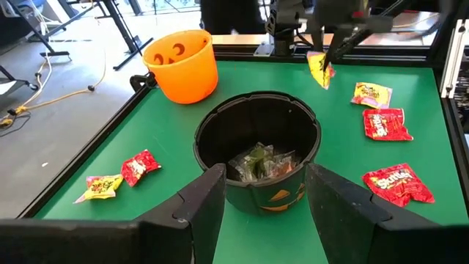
9 cm of clearance, enough for the bucket seen at (183, 81)? Write 1 for yes and 0 for no.

0

Hey, which is nearer the camera, the bucket seen at (183, 81) or the yellow candy packet seen at (101, 184)? Reply in plain English.

The yellow candy packet is nearer the lens.

distance camera the red packet seen at (137, 166)
In cm, please. Reply in plain English.

Estimated at 49.3 cm.

